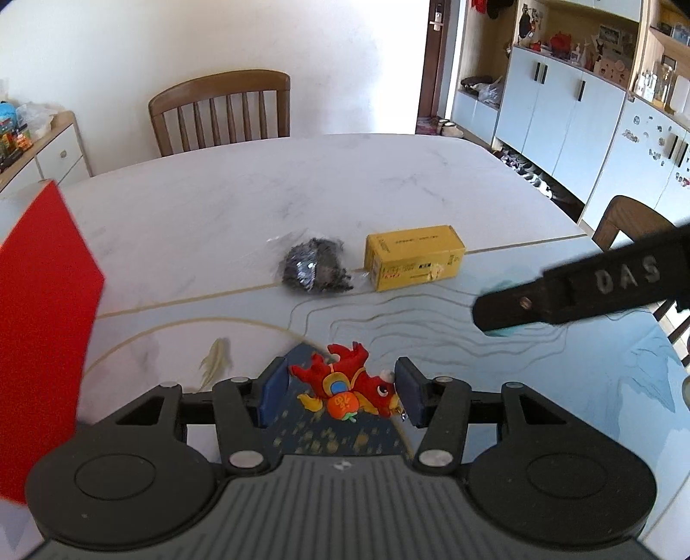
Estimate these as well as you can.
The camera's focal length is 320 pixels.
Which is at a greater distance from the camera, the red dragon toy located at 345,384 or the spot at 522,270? the spot at 522,270
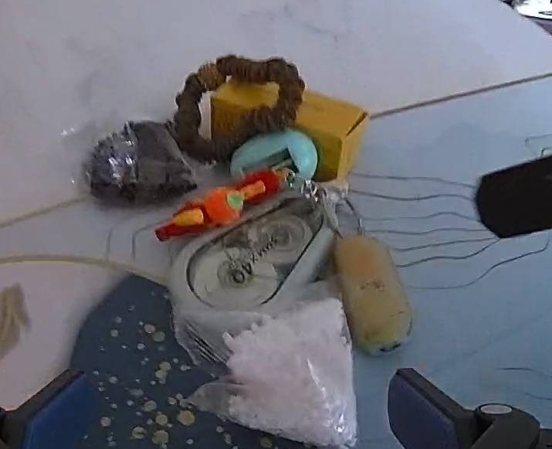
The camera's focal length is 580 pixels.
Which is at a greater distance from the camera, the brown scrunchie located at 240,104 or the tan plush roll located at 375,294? the brown scrunchie
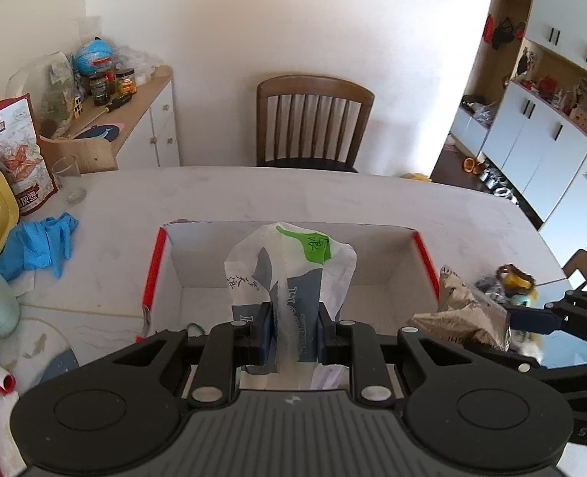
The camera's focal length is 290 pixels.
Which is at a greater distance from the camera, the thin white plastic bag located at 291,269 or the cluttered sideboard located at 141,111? the cluttered sideboard
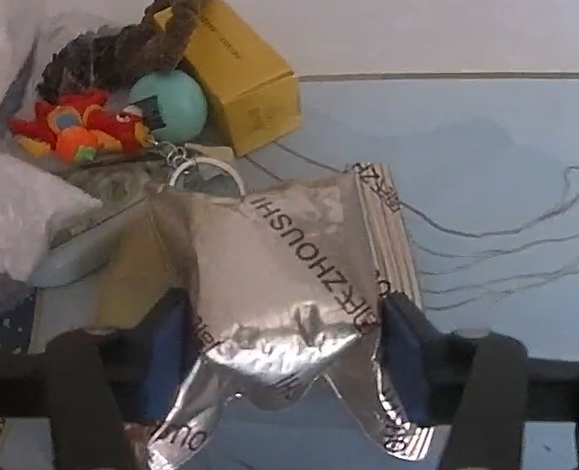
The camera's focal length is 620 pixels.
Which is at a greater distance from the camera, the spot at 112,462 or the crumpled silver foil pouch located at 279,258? the crumpled silver foil pouch located at 279,258
